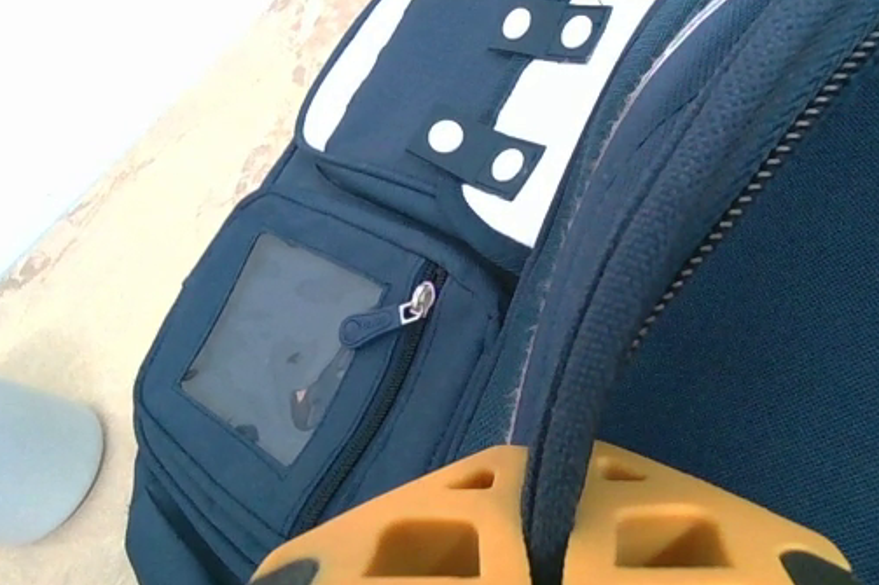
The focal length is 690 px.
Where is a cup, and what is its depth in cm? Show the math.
Pixel: (28, 456)
Edge pixels: (44, 392), (44, 536)
Size in the image = 536 − 392 = 144 px
Real size ≈ 7.5 cm
Depth = focal length × real size ÷ size in the image = 690 × 7.5 ÷ 144 = 35.9 cm
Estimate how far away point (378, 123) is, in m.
0.302
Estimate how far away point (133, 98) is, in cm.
51.8
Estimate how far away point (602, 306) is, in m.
0.066
